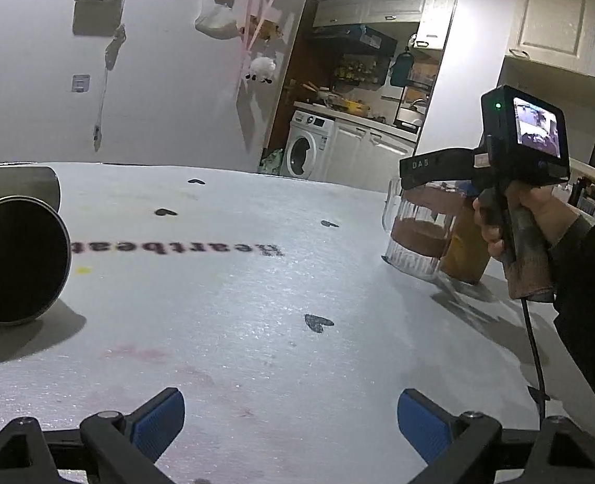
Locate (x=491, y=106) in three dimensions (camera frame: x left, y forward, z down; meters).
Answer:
(-0.159, 0.282, -0.118)

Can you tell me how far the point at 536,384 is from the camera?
0.293 metres

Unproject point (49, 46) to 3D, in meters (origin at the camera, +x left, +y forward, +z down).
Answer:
(0.733, 0.895, -0.631)

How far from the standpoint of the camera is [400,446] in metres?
0.196

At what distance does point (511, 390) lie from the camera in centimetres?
27.6

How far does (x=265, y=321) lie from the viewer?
0.286 metres

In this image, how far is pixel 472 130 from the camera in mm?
1786

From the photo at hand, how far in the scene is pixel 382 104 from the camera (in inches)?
119.51

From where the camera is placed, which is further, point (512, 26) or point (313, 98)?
point (313, 98)

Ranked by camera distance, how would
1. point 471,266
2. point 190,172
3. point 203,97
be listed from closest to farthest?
point 471,266 < point 190,172 < point 203,97

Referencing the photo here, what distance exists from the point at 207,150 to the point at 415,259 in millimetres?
1006

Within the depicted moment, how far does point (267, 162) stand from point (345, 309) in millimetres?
3313

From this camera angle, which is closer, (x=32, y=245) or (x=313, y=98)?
(x=32, y=245)

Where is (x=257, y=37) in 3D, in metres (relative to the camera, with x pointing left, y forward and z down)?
(0.127, 1.175, -0.693)

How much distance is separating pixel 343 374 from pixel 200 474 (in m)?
0.126

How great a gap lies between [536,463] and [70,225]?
1.378ft

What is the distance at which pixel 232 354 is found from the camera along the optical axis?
0.240m

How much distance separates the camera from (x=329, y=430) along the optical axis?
0.198m

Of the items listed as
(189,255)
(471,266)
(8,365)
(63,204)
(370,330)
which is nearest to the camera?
(8,365)

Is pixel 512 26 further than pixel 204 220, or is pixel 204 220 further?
pixel 512 26

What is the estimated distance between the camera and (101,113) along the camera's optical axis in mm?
1072

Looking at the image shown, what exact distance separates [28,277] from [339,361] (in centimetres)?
22.4

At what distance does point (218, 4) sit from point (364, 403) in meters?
1.259
